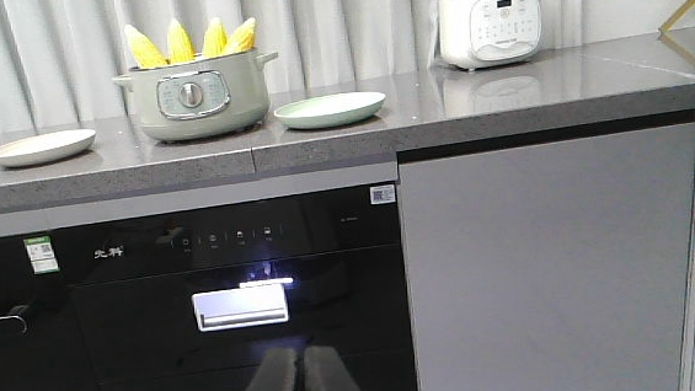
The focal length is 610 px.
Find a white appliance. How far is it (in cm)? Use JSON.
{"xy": [488, 1], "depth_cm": 128.1}
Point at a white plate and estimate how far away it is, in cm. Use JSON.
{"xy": [46, 148], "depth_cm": 119.0}
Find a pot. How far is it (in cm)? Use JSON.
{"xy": [198, 98], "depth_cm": 102.8}
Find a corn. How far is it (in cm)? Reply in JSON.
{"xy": [144, 49], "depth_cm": 113.0}
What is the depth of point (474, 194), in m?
0.999
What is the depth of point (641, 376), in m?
1.123
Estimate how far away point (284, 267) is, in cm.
106.1
